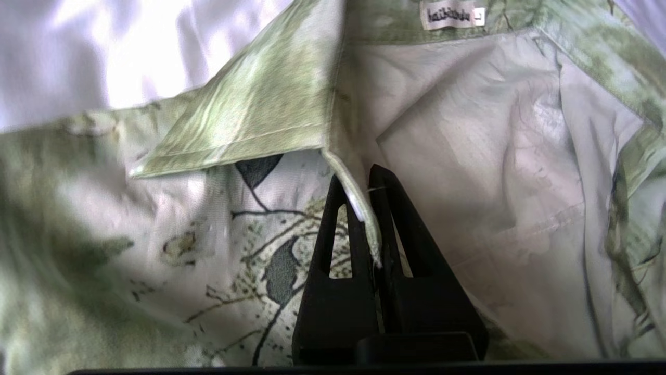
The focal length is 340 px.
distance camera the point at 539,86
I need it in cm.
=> 21.0 centimetres
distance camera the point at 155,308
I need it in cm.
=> 11.8 centimetres
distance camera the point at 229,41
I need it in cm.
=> 15.4 centimetres
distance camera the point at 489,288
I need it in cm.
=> 17.2 centimetres
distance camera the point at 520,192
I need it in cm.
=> 19.6 centimetres
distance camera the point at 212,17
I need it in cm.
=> 15.6 centimetres
